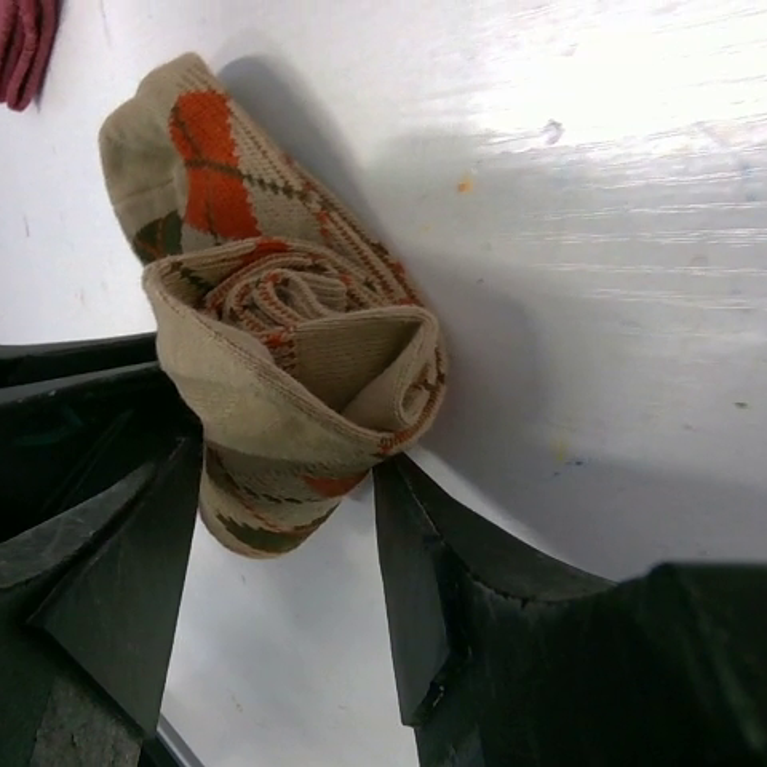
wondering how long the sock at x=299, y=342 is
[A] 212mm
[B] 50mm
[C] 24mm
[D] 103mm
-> D
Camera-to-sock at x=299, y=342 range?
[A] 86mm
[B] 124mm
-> B
